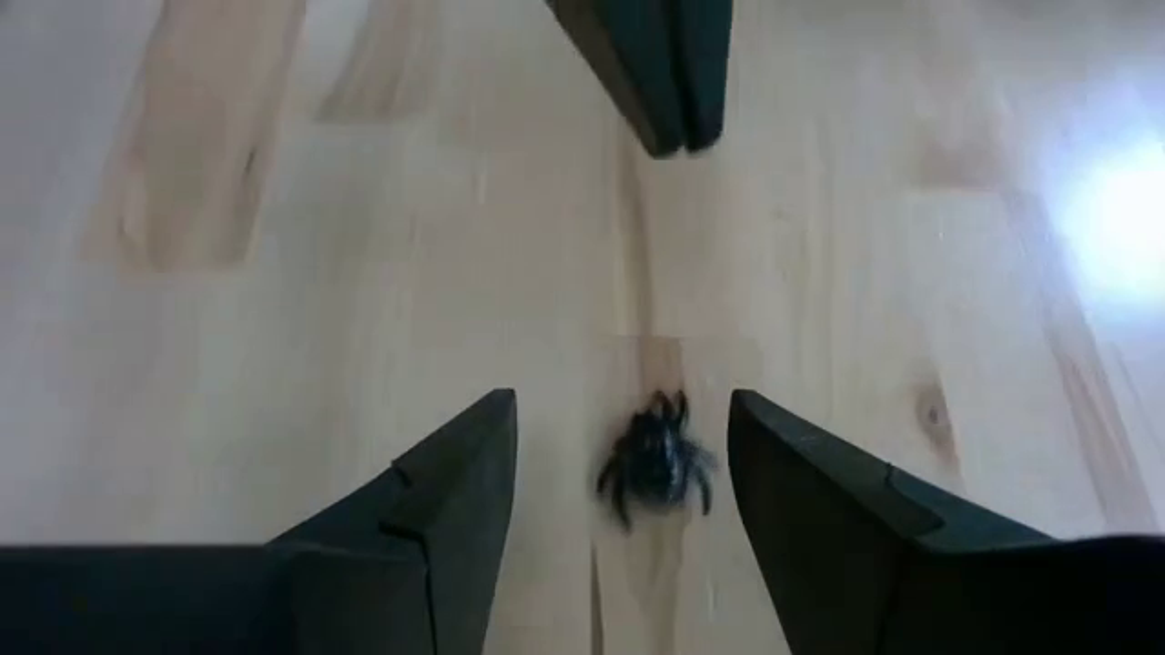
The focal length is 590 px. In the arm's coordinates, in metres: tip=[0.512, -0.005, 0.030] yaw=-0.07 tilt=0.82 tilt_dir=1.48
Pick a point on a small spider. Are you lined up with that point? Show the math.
Small spider: pixel (661, 461)
Where the gripper would land if lowered straight down: (618, 458)
Error right in the image ≈ 0.010 m
Error up in the image ≈ 0.000 m
Image right, in the arm's axes = (cos(yaw), sin(yaw)) = (cos(-0.07), sin(-0.07)) = (0.998, -0.070)
Image up, in the arm's axes = (-sin(yaw), cos(yaw)) = (0.070, 0.998)
Move = error right * image right + error up * image up = 0.010 * (0.998, -0.070) + 0.000 * (0.070, 0.998) = (0.010, -0.001) m
Goal = tip + move = (0.512, -0.005) + (0.010, -0.001) = (0.522, -0.006) m
Length of the move = sqrt(0.010^2 + (-0.001)^2) = 0.010 m
Lined up (within 0.02 m)? 0.010 < 0.02, so yes
